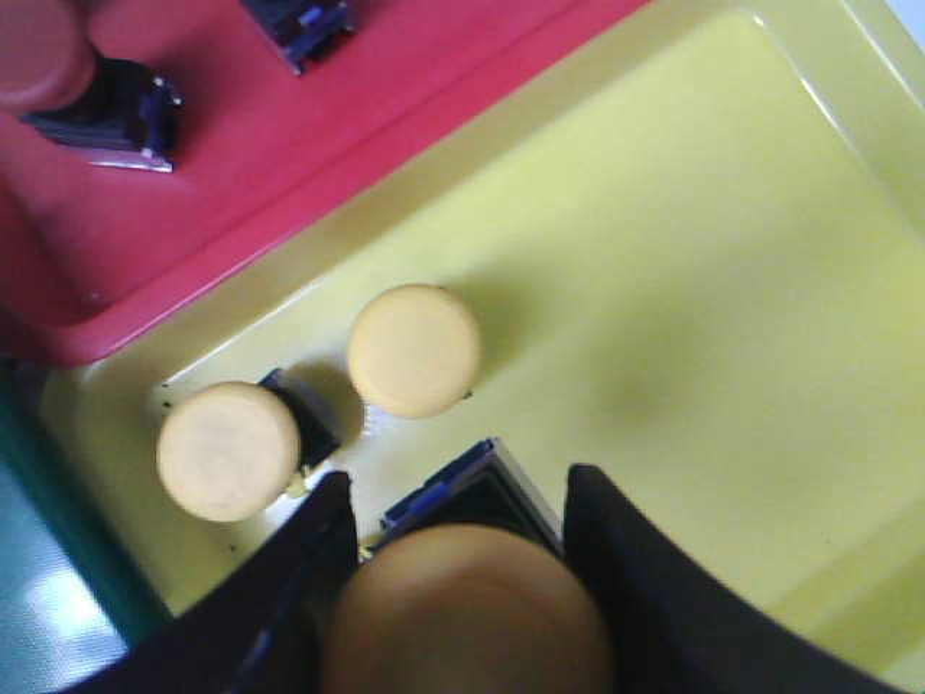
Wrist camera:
Where would the yellow button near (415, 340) be in the camera's coordinate system (x right, y down, z forward)? Give x, y, z in inches.
(-0.5, 0.1, 7.9)

